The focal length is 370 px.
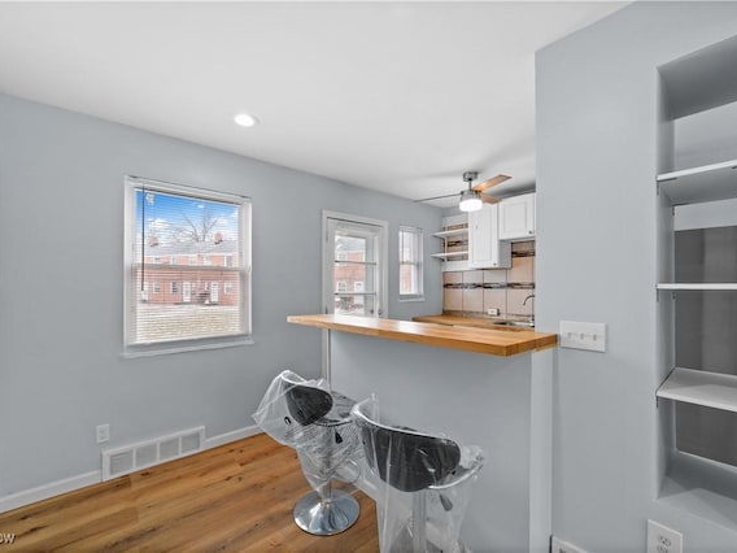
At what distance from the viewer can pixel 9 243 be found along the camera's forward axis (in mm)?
2195

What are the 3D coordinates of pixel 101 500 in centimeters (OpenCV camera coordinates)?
(-171, 143, 229)

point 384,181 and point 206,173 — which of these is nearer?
point 206,173

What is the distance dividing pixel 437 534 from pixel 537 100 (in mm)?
2172

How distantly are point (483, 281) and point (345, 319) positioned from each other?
332 centimetres

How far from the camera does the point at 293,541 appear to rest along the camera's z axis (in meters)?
1.95

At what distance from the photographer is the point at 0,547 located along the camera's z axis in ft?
6.09

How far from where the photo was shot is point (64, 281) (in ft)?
7.82

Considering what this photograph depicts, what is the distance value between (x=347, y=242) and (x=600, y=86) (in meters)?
3.01

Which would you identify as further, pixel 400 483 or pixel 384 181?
pixel 384 181

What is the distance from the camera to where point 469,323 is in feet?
14.6

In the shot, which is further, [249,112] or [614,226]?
[249,112]

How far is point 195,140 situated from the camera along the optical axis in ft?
9.65

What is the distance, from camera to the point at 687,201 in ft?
5.98

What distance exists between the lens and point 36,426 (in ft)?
7.48

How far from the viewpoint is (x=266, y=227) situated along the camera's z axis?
11.3 feet

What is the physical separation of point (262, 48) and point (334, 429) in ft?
6.49

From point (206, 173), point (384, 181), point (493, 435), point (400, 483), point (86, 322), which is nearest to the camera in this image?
point (400, 483)

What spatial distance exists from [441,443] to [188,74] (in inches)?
89.0

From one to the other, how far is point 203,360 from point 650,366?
2947 mm

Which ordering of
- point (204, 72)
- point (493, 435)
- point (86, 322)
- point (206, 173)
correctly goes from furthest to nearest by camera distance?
point (206, 173)
point (86, 322)
point (204, 72)
point (493, 435)

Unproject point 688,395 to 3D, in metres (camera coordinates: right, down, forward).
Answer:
(1.18, 0.44, 1.39)

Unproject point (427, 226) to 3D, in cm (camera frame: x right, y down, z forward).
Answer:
(85, -72, 534)
